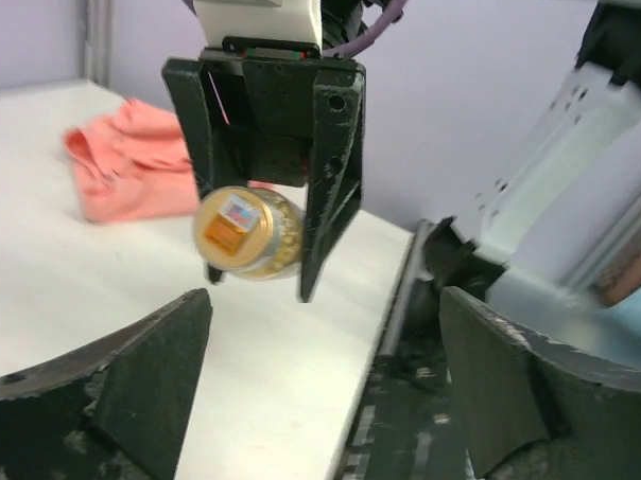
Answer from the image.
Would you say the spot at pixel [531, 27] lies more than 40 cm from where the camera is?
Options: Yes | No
Yes
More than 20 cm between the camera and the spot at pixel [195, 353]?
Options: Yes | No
No
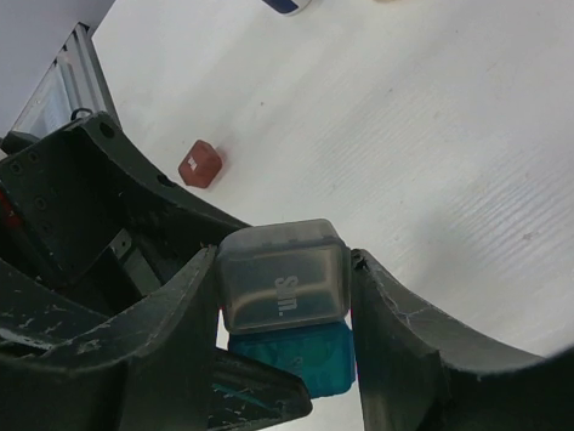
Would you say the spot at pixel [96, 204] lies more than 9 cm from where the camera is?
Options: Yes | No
Yes
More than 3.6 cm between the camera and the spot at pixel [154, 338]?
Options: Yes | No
Yes
